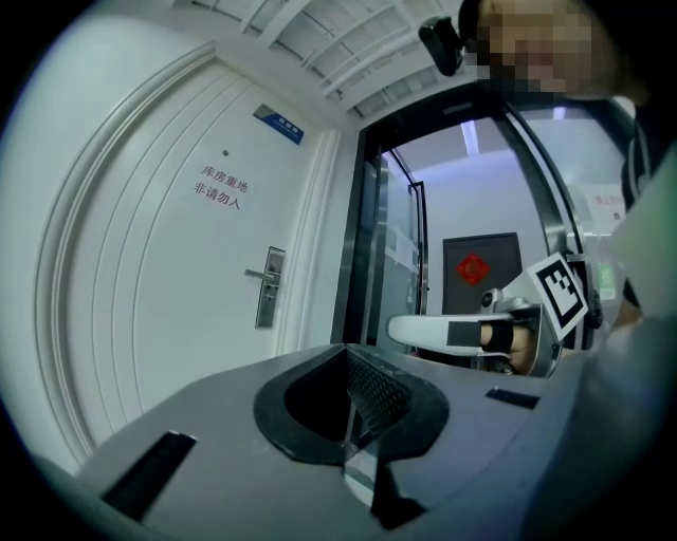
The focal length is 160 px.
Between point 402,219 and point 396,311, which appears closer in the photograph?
point 396,311

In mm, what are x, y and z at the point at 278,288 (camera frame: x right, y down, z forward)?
(-252, 81, 629)

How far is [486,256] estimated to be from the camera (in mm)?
2524

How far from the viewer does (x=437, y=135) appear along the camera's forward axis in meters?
2.921

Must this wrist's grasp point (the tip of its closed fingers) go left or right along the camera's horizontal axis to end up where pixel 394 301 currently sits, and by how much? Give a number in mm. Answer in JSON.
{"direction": "right", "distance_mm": 321}

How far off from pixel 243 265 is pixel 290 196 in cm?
38.8

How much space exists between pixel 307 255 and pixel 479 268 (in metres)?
3.443

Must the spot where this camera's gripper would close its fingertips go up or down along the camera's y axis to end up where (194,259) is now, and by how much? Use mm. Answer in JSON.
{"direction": "up", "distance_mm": 85}

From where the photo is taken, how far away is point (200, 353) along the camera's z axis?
390mm

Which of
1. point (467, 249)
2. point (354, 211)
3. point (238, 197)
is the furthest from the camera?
point (467, 249)

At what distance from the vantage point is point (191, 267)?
1.325 feet

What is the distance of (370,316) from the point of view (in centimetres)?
71.1

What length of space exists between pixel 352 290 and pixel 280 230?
44.8 cm

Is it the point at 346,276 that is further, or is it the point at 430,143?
the point at 430,143

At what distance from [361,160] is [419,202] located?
2.689 feet

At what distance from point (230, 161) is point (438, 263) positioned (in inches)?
143.87

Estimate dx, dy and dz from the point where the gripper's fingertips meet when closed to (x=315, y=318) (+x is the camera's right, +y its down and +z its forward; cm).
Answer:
(-12.0, 17.3, 59.9)

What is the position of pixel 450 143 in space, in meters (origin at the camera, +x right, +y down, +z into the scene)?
(2.685, -3.094, 2.823)

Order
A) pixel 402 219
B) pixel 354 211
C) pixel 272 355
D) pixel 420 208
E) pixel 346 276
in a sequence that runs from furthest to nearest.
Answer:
pixel 420 208
pixel 402 219
pixel 354 211
pixel 346 276
pixel 272 355

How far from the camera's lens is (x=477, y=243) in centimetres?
268.4

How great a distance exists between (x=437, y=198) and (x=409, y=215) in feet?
9.665

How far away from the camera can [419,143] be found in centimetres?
317.0

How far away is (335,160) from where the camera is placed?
2.821 feet

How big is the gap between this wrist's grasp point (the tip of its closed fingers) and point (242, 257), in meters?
0.570

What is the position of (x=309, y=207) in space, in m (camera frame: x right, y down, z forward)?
(-0.147, -0.296, 0.728)

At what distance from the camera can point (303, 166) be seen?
0.752m
